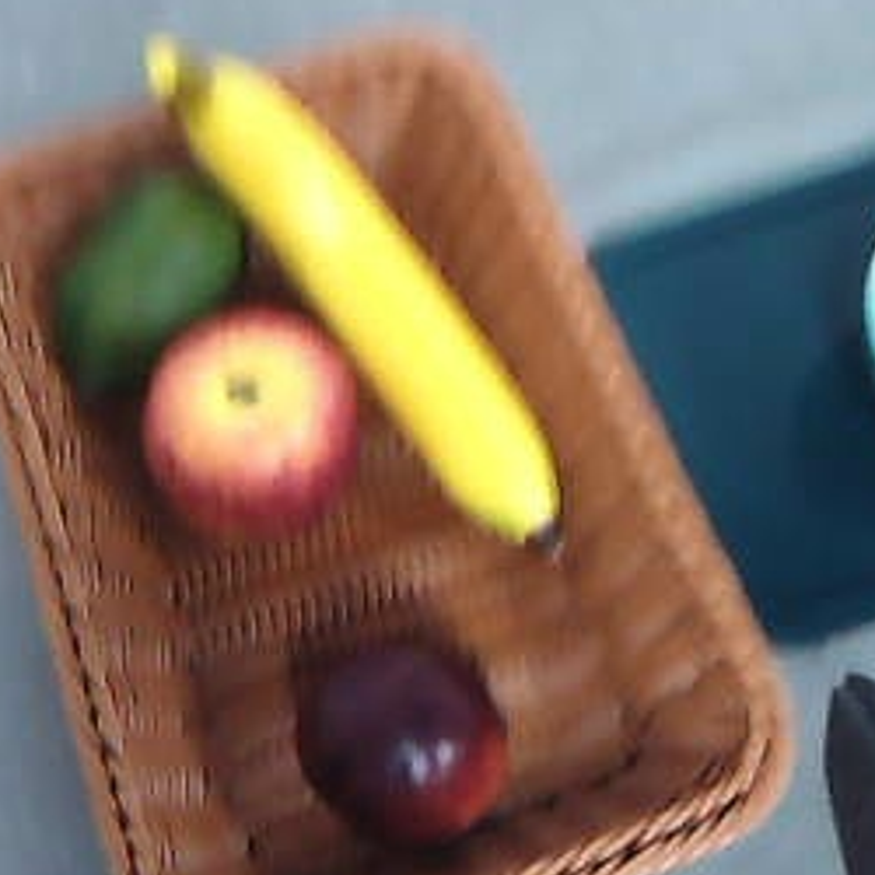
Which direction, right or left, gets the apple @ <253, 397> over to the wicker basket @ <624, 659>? right
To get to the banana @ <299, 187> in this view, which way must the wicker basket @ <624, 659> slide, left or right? left
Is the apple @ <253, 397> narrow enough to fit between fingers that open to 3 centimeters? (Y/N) N
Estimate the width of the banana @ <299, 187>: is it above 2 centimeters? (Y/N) Y
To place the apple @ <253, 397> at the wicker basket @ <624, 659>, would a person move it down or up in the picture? down
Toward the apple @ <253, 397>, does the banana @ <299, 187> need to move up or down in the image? down
